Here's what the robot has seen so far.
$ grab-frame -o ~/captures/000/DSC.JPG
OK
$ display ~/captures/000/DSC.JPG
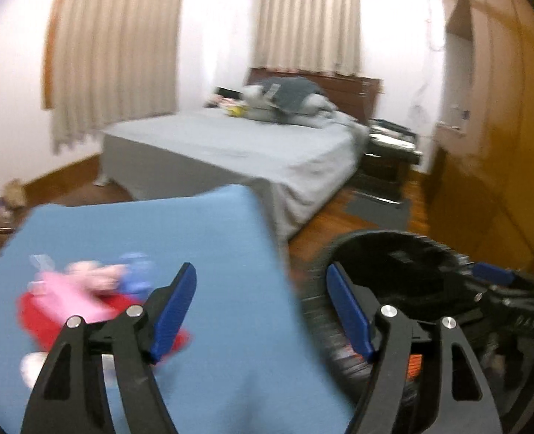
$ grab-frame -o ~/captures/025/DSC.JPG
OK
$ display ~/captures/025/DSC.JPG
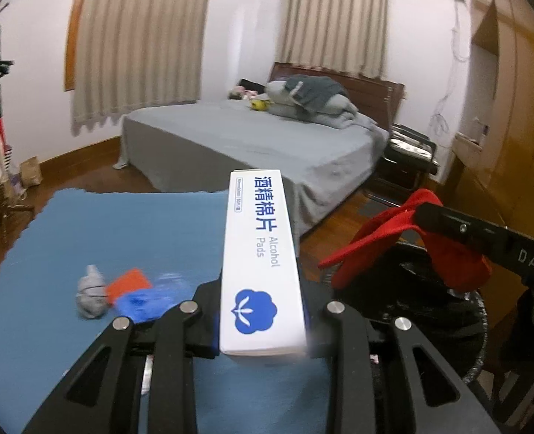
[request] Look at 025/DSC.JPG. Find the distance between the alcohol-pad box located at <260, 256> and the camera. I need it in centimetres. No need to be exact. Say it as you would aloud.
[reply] nine centimetres
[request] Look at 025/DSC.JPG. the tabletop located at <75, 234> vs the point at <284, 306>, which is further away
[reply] the tabletop located at <75, 234>
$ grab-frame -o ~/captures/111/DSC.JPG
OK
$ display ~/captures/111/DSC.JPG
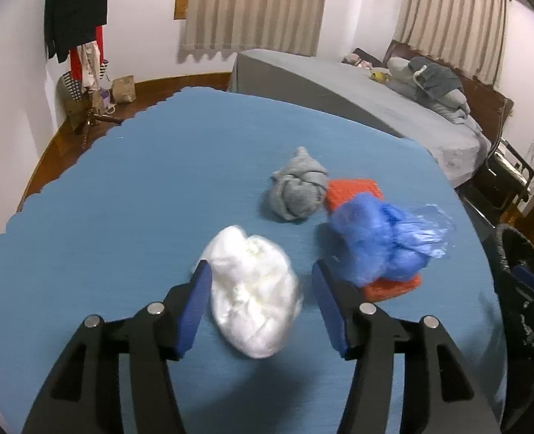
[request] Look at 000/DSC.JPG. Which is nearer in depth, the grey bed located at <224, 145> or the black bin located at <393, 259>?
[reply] the black bin
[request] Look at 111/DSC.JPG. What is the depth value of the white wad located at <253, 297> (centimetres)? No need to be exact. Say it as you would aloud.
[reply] twelve centimetres
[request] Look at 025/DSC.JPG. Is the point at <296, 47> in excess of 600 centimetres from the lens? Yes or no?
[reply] no
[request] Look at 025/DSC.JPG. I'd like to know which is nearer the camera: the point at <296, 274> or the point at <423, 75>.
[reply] the point at <296, 274>
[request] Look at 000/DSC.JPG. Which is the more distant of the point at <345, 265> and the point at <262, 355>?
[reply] the point at <345, 265>
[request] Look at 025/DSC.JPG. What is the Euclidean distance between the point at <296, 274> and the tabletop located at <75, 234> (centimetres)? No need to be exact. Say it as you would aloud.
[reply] forty-five centimetres
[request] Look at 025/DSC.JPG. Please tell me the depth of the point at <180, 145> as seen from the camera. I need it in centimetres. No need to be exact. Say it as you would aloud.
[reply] one hundred twelve centimetres
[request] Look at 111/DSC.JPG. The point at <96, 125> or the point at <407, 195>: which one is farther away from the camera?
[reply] the point at <96, 125>
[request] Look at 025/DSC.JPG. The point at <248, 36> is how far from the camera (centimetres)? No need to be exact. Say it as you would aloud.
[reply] two hundred sixty-two centimetres
